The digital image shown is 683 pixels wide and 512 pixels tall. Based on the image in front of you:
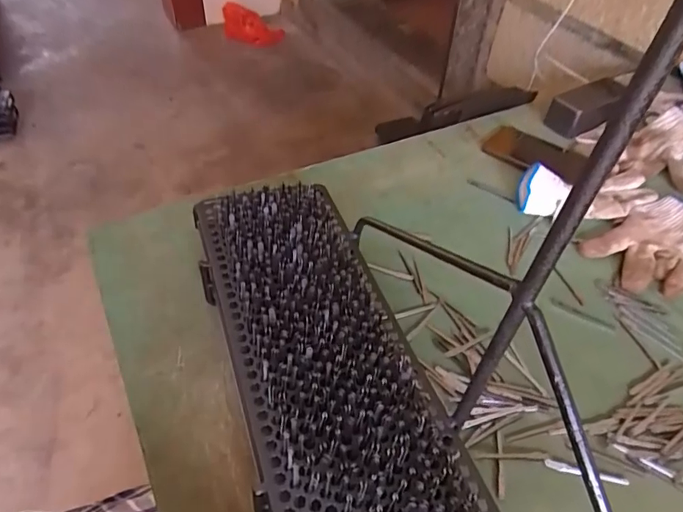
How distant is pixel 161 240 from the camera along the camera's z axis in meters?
0.57

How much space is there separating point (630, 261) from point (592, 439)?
23.7 cm

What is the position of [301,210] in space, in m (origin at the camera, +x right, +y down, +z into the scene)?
(-0.042, -0.047, 0.499)

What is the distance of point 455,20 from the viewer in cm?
146.1

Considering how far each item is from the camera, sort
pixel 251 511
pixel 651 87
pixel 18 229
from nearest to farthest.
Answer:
pixel 651 87, pixel 251 511, pixel 18 229

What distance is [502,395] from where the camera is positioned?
45.6 cm

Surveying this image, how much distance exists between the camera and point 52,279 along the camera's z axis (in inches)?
48.64

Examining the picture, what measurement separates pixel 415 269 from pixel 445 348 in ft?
0.34

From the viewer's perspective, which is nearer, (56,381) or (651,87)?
(651,87)

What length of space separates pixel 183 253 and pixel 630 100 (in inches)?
18.52

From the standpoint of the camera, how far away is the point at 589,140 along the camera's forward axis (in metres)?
0.75

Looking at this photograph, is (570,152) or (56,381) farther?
(56,381)

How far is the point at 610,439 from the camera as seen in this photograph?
1.441 feet

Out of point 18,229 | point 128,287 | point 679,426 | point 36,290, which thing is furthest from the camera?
point 18,229

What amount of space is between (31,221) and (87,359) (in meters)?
0.60

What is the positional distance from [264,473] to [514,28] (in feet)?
4.35

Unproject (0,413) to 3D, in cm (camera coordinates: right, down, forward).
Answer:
(-75.5, 34.8, 106.1)

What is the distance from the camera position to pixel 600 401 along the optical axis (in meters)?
0.46

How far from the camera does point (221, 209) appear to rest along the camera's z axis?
0.51 metres

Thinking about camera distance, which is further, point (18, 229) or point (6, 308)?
point (18, 229)

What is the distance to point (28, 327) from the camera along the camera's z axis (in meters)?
1.21

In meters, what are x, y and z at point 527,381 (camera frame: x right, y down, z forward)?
(0.177, 0.119, 0.474)

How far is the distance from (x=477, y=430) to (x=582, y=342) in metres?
0.16
